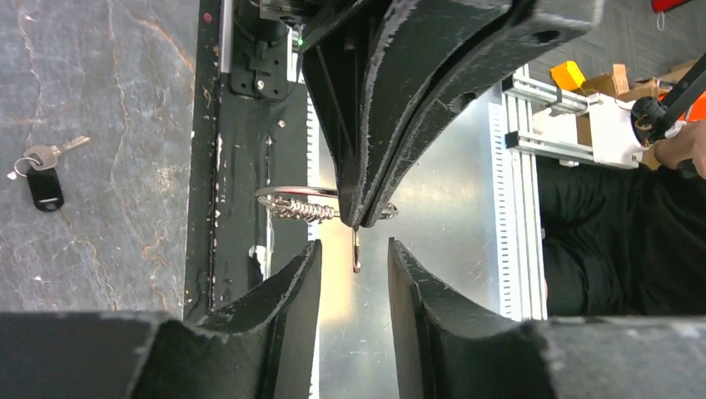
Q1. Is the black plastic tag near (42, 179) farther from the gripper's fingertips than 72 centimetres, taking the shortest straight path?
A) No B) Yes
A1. A) No

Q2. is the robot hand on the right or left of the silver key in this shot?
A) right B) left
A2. A) right

